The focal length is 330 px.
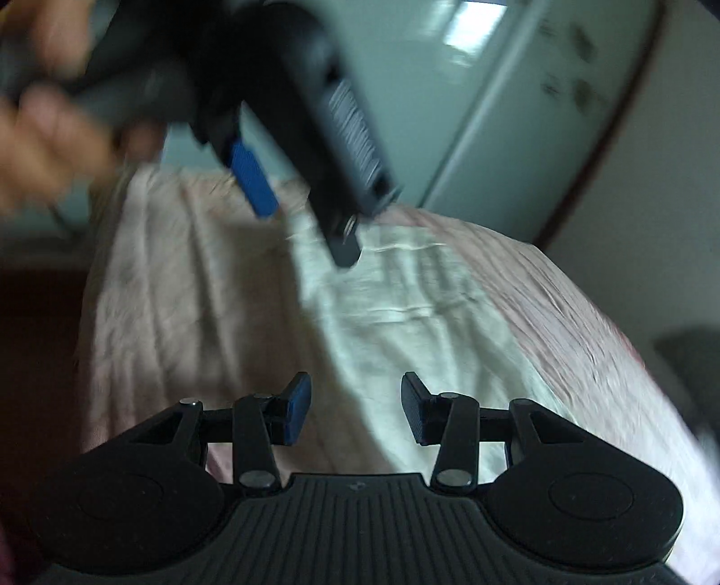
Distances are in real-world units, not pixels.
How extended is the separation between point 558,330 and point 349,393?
40.1cm

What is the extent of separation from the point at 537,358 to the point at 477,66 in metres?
0.809

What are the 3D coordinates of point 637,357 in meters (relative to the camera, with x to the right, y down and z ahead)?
(0.665, 0.127, 0.586)

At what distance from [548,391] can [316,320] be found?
0.729 ft

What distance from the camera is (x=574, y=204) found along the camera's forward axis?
4.333 ft

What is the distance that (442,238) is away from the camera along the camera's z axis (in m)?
0.461

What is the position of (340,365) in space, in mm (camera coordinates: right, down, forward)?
(-10, 37, 201)

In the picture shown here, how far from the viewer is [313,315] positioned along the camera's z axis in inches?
8.69

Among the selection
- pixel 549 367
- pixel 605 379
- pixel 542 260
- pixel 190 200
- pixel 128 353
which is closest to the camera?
pixel 128 353

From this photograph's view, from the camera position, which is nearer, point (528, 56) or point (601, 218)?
point (528, 56)

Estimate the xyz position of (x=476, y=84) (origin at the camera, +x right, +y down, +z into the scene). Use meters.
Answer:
(0.334, -0.612, 0.755)

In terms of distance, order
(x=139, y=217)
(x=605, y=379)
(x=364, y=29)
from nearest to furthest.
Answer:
(x=139, y=217), (x=605, y=379), (x=364, y=29)

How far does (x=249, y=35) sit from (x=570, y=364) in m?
0.471

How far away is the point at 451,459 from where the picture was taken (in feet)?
0.210

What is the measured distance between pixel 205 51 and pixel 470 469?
15.0 centimetres

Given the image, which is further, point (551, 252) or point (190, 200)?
point (551, 252)

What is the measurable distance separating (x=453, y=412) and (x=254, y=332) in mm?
146

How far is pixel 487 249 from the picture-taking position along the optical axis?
528mm

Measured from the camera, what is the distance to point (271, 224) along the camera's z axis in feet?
0.978

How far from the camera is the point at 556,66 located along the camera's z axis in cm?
79.1

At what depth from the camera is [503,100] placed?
0.832 metres

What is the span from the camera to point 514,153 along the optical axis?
1019mm

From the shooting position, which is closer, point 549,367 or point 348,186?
point 348,186
